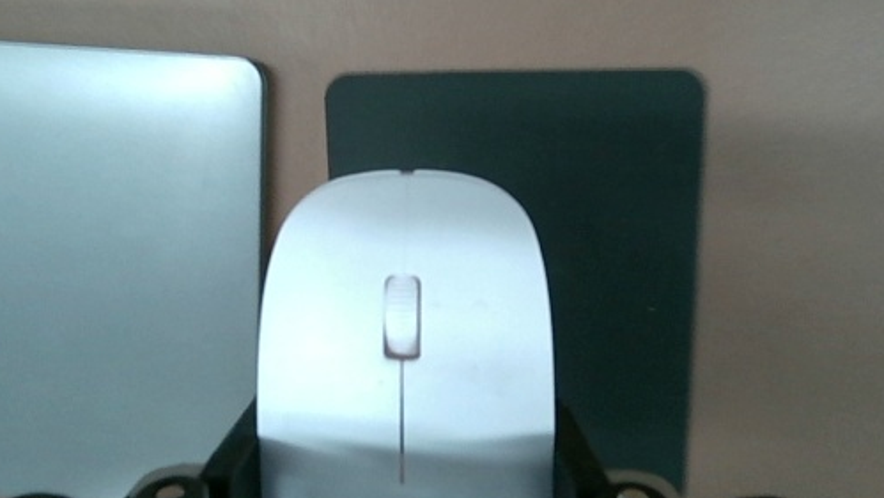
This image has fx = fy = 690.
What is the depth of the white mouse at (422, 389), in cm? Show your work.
Physical size ≈ 5.7 cm
Edge pixels: (257, 389), (553, 389)
Apparent size = 553 - 257 = 296 px
Distance from the camera = focal length · physical size / apparent size = 690 · 5.7 / 296 = 13.3 cm
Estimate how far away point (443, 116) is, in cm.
29.5
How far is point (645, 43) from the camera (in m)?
0.290
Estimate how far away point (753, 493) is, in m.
0.327
